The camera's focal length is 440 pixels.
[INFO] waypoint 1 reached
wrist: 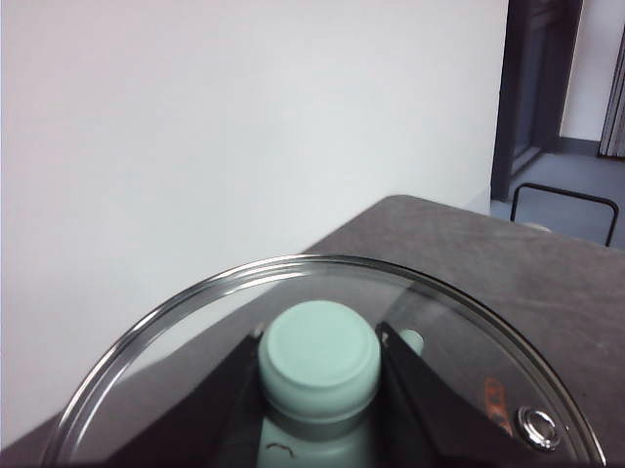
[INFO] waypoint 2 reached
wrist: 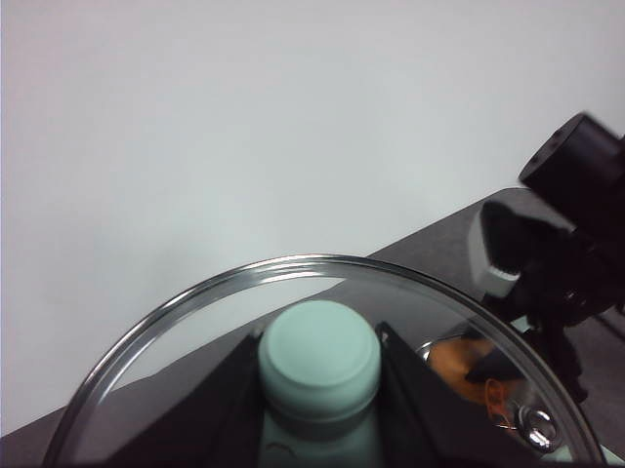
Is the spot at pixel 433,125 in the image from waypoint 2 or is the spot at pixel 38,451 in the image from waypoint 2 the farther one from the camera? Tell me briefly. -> Looks like the spot at pixel 433,125 in the image from waypoint 2.
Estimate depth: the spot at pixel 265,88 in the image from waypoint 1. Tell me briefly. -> 727 mm from the camera.
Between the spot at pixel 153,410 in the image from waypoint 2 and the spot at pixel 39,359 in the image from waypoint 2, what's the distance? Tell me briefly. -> Around 571 mm.
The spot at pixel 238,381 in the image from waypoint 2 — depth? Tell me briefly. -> Estimated at 92 mm.
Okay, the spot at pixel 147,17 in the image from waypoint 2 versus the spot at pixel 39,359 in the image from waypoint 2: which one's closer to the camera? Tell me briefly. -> The spot at pixel 147,17 in the image from waypoint 2 is closer to the camera.
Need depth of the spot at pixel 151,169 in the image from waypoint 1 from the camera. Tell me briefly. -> Around 618 mm.
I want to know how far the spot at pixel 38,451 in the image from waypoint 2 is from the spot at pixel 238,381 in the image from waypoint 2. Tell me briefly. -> About 662 mm.
